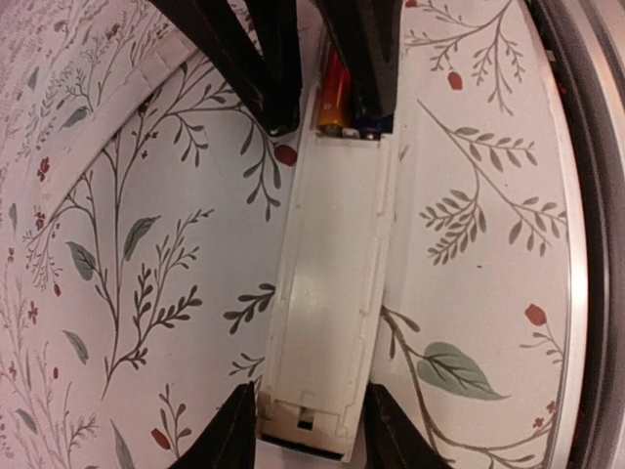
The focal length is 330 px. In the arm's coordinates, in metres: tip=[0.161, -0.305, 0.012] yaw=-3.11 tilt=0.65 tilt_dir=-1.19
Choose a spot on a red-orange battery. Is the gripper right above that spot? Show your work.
Red-orange battery: pixel (335, 109)
Going straight down, the gripper lands at: (310, 398)
Gap right in the picture ≈ 0.011 m
Gap up in the picture ≈ 0.086 m
Picture right, in the arm's axes = (cos(yaw), sin(yaw)) = (cos(-3.11), sin(-3.11)) = (-1.000, -0.032)
Picture up, in the arm's axes = (-sin(yaw), cos(yaw)) = (0.032, -1.000)
Move = gap right × picture right + gap up × picture up = 0.011 × (-1.000, -0.032) + 0.086 × (0.032, -1.000) = (-0.008, -0.086) m
Target = tip + move = (0.161, -0.305) + (-0.008, -0.086) = (0.153, -0.391) m
Length of the move = √((-0.008)² + (-0.086)²) = 0.086 m
Lined up (within 0.02 m)? 0.086 ≥ 0.02, so no
